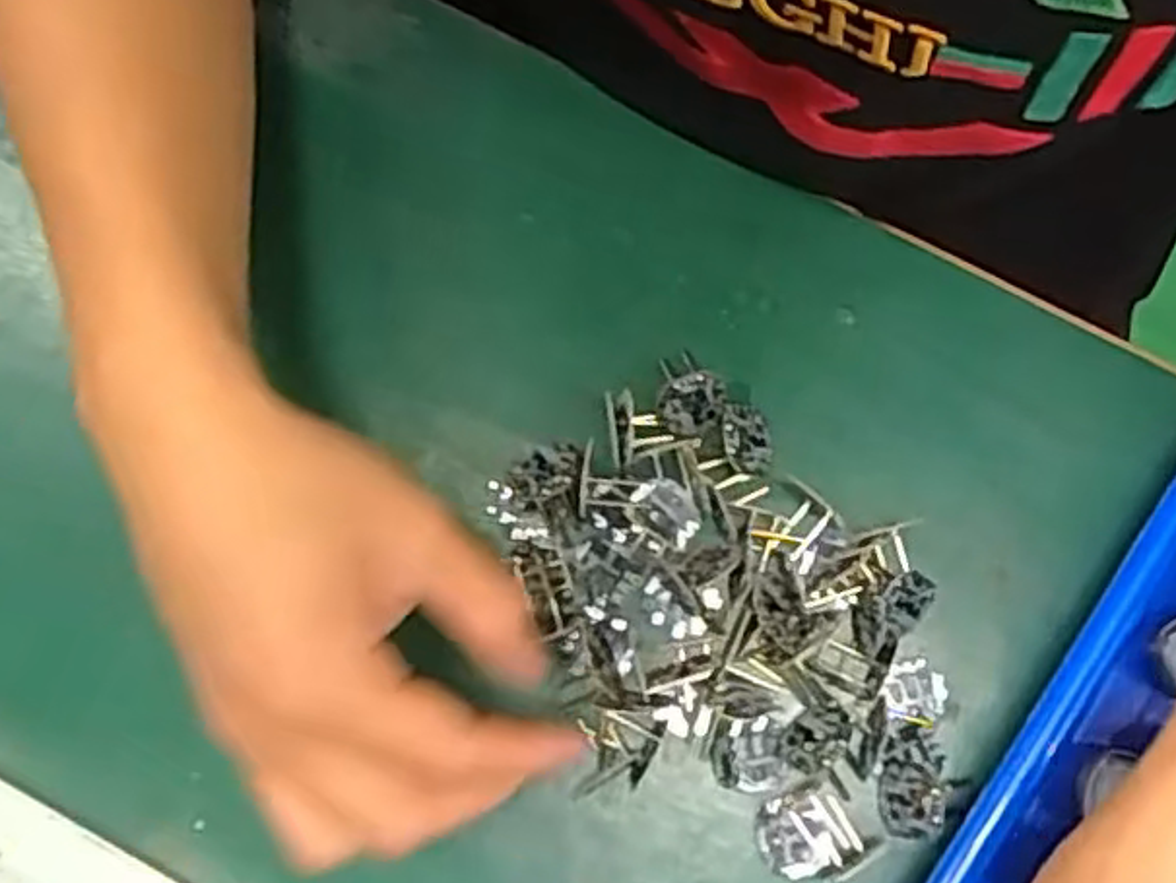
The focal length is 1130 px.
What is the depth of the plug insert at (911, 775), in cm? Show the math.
Opposite edges: (905, 723), (914, 841)
Actual span ≈ 3.7 cm
Apparent span = √((914 - 905)² + (841 - 723)²) = 118 px
Distance from the camera = focal length · actual span / apparent span = 1130 · 3.7 / 118 = 35.4 cm
